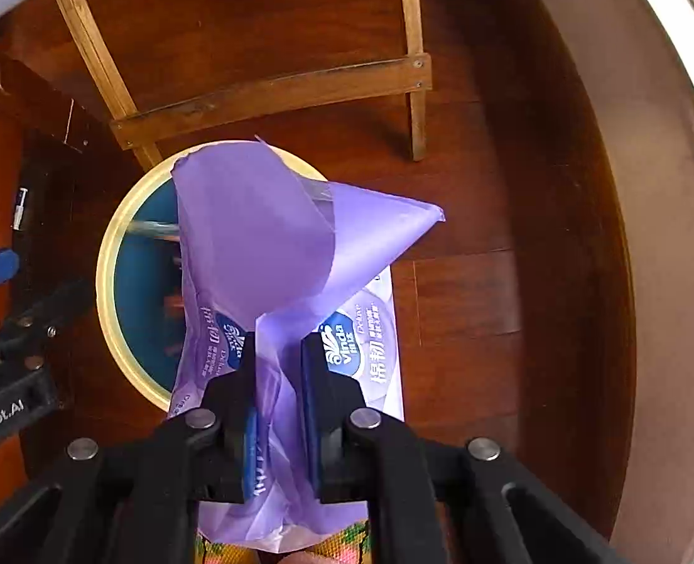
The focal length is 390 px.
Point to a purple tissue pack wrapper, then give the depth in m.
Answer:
[257, 240], 0.109 m

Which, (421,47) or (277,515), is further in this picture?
(421,47)

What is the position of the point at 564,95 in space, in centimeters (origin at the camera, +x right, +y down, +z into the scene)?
(38.0, -29.2, 52.3)

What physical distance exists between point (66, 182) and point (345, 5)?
0.61 m

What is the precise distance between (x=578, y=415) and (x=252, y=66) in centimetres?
77.9

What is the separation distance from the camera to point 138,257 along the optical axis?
0.32 meters

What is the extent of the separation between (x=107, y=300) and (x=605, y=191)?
643 mm

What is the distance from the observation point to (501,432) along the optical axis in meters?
0.50

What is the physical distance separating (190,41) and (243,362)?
715 mm

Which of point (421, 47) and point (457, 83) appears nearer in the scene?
point (421, 47)

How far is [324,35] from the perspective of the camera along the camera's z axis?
1.877ft

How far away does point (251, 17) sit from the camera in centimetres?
57.6

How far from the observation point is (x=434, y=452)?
0.229ft

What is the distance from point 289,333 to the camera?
0.10 m

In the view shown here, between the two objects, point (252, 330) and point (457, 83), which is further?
point (457, 83)

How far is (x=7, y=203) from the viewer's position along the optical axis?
0.39m

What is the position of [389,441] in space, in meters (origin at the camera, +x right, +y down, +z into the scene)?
(0.009, 0.030, 0.067)

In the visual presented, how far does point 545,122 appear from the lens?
1.757 feet
